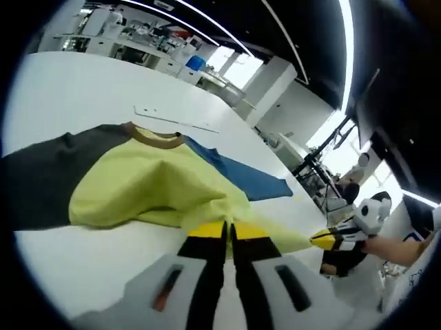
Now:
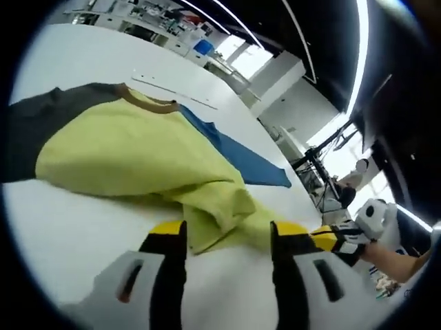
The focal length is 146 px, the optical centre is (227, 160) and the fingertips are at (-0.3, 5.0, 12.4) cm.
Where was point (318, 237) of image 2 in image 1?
[317, 240]
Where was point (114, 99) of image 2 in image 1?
[126, 140]
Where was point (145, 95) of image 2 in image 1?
[152, 132]
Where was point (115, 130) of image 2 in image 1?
[132, 171]
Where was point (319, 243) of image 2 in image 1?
[319, 245]
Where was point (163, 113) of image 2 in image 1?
[171, 147]
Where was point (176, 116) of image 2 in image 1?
[183, 148]
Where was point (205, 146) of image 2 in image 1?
[211, 173]
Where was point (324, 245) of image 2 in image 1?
[323, 245]
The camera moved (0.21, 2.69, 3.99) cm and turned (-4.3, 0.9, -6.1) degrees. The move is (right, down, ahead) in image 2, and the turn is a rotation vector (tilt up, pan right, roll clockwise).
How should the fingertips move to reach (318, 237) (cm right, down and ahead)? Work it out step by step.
Match in image 1: (317, 240)
Lens distortion: too large to triangulate
Depth ≈ 18.4 cm
Right of the camera ≈ 15.3 cm
Down from the camera ≈ 12.9 cm
From the fingertips = (right, down, depth) − fingertips = (15.3, 12.9, 18.4) − (-0.3, 5.0, 12.4) = (15.6, 7.9, 6.0) cm
Is that point where the fingertips would close? no
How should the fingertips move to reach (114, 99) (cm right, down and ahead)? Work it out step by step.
Match in image 1: (126, 140)
Lens distortion: too large to triangulate
Depth ≈ 16.4 cm
Right of the camera ≈ -17.9 cm
Down from the camera ≈ -9.8 cm
From the fingertips = (right, down, depth) − fingertips = (-17.9, -9.8, 16.4) − (-0.3, 5.0, 12.4) = (-17.6, -14.8, 4.0) cm
Is that point where the fingertips would close? no
